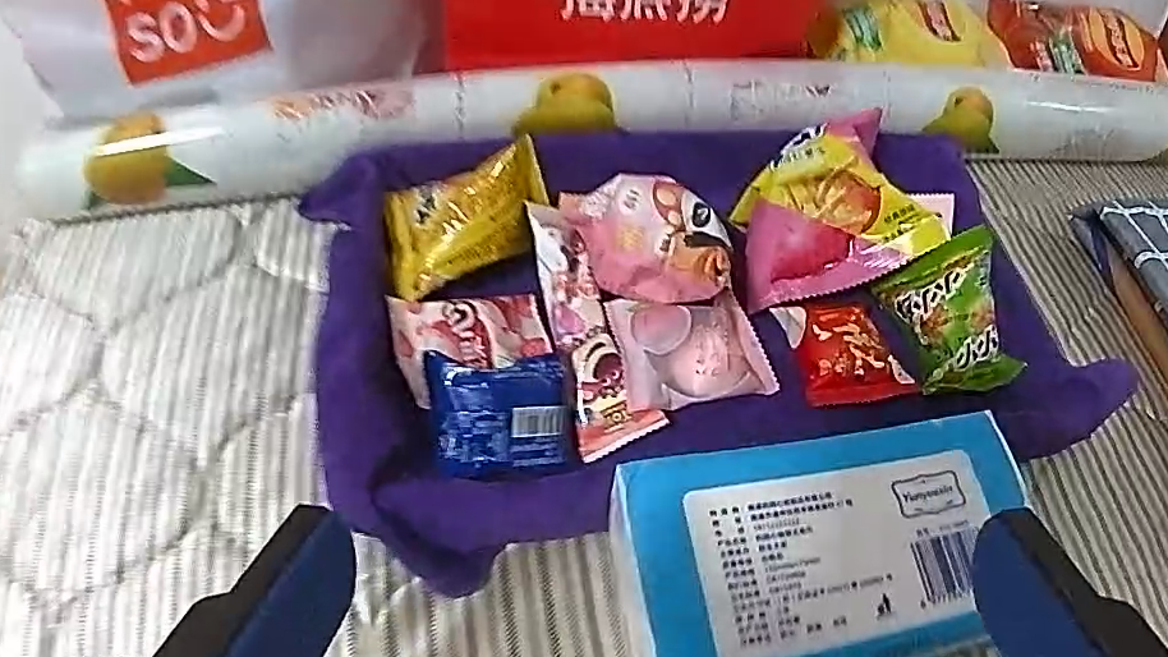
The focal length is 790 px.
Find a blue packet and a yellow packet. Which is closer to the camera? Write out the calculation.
Blue packet: pixel (500, 417), depth ≈ 30.2 cm
Yellow packet: pixel (463, 221), depth ≈ 35.1 cm
Depths: 30.2 < 35.1
Closer: blue packet
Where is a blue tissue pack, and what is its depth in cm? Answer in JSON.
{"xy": [805, 557], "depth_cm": 25.1}
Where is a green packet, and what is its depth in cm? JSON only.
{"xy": [951, 307], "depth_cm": 35.0}
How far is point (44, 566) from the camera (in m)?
0.25
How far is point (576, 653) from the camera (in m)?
0.28
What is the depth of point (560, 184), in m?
0.42
